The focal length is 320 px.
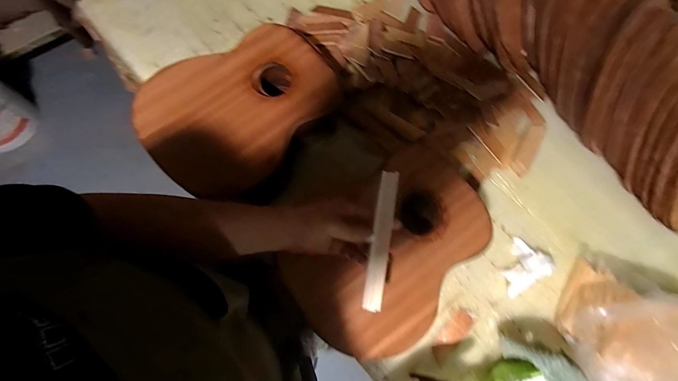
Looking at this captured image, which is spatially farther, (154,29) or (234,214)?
(154,29)

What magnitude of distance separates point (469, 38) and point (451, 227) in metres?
0.401

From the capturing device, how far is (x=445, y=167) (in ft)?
1.599

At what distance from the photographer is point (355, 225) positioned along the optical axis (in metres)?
0.406

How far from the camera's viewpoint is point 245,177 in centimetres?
46.5

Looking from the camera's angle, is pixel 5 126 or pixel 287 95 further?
pixel 5 126

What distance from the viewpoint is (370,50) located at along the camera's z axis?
0.628 meters

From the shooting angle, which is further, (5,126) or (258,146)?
(5,126)

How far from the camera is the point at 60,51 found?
4.977 feet

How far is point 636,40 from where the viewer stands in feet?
1.628

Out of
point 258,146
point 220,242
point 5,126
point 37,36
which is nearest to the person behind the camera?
point 220,242

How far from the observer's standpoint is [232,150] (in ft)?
1.564

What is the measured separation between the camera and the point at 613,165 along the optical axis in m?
0.585

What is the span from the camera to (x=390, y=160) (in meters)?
0.483

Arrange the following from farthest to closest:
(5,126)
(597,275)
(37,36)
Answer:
1. (37,36)
2. (5,126)
3. (597,275)

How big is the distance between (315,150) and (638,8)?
0.556m

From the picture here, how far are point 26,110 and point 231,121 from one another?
1519mm

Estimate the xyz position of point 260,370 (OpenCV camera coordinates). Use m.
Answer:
(-0.076, 0.174, 0.305)

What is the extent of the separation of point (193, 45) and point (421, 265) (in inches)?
24.46

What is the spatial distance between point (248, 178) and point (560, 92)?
59.1cm

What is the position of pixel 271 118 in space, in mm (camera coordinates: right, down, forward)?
(-107, -114, 502)

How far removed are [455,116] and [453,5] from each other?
214 millimetres

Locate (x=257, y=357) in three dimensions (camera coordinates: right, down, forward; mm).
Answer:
(-80, 165, 312)
